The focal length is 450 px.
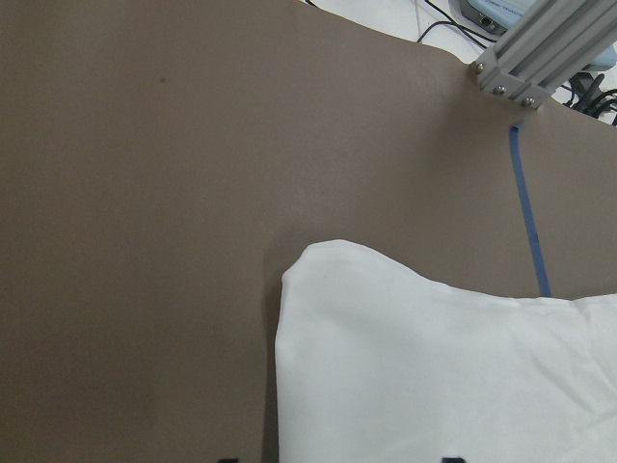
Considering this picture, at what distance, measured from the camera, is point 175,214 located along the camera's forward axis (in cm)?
23.4

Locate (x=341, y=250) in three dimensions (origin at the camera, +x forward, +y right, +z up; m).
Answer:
(0.263, 0.019, -0.009)

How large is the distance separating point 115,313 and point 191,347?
0.038 metres

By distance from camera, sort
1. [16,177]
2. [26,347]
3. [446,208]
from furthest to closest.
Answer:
[446,208], [16,177], [26,347]

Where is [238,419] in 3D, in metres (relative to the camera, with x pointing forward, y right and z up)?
(0.204, -0.032, -0.084)

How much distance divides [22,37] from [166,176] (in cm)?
11.0

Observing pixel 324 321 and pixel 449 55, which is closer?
pixel 324 321

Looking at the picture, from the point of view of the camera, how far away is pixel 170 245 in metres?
0.225

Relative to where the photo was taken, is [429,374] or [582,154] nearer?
[429,374]

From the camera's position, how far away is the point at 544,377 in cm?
28.4

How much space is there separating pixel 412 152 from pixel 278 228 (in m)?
0.128

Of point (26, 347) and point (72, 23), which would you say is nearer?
point (26, 347)

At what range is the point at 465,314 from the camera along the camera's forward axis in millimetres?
280

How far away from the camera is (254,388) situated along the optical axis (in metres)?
0.212

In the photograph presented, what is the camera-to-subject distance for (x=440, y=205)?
31.3cm

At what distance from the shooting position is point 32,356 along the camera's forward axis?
183mm

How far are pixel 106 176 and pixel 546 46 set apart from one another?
0.331 meters

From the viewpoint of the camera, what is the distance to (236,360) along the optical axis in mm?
214

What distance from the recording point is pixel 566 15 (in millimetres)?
321

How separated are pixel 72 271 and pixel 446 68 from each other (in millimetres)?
331

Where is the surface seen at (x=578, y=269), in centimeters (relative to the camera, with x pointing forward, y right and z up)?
(34.2, 20.6, -2.7)

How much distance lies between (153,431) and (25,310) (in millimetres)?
75

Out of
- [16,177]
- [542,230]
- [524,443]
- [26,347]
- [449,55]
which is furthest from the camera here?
[449,55]
